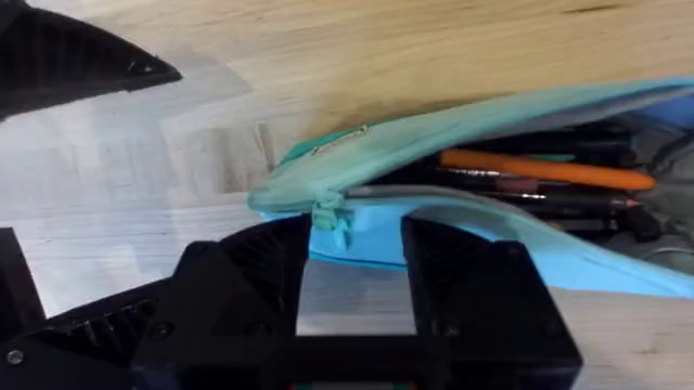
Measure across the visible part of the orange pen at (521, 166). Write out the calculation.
Real size: about 11.3 cm
Edge pixels: (439, 156), (655, 183)
Size in pixels = sqrt((655 - 439)^2 + (183 - 156)^2) = 218 px
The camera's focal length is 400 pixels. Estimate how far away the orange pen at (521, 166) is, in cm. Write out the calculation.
Distance = focal length * real size / size in pixels = 400 * 11.3 / 218 = 20.7 cm
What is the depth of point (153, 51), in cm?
28.4
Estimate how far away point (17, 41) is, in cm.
15.7
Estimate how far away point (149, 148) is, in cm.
29.1
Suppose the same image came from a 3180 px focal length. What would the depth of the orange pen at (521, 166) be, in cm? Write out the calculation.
Distance = focal length * real size / size in pixels = 3180 * 11.3 / 218 = 164.8 cm
